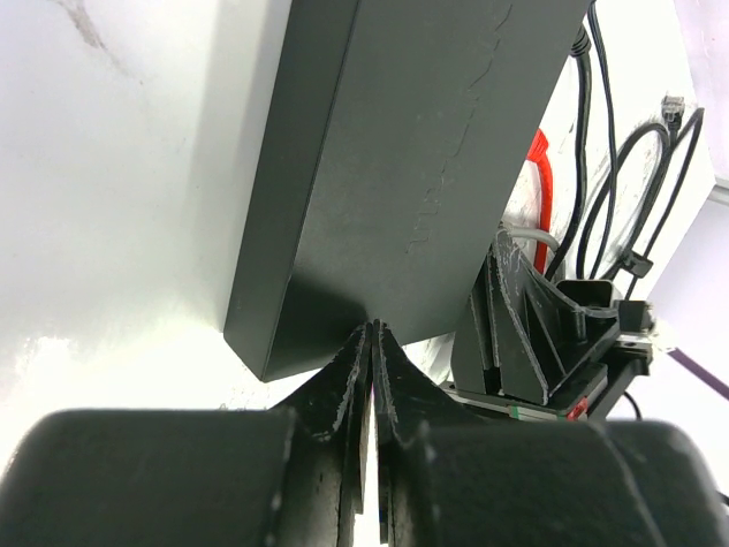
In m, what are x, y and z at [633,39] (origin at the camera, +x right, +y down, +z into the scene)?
(0.148, -0.128, 0.243)

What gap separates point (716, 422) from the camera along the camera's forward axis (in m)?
0.64

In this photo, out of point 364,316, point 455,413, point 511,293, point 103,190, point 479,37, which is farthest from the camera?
point 511,293

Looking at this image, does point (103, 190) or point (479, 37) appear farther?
point (479, 37)

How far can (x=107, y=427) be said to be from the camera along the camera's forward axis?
0.110ft

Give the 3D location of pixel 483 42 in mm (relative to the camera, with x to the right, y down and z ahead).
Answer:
(33, -64, 124)

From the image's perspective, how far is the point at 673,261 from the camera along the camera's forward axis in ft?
2.25

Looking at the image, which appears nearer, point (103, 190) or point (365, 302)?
point (103, 190)

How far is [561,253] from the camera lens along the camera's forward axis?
0.30 meters

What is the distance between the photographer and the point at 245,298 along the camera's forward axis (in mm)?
130

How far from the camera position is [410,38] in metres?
0.11

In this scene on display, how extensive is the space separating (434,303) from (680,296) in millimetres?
683

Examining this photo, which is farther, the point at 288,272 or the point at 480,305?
the point at 480,305

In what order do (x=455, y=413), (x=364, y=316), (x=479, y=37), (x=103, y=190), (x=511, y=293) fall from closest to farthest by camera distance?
(x=455, y=413)
(x=103, y=190)
(x=479, y=37)
(x=364, y=316)
(x=511, y=293)

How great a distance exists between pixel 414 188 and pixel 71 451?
11.3 centimetres

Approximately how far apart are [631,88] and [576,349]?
166mm

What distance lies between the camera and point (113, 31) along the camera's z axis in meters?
0.09

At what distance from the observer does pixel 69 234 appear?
0.332 ft

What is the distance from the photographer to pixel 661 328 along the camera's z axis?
0.29 m

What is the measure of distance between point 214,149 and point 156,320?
5.0 centimetres

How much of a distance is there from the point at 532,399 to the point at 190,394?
0.14m

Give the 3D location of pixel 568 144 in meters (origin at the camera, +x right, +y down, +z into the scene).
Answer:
(0.113, -0.072, 0.247)
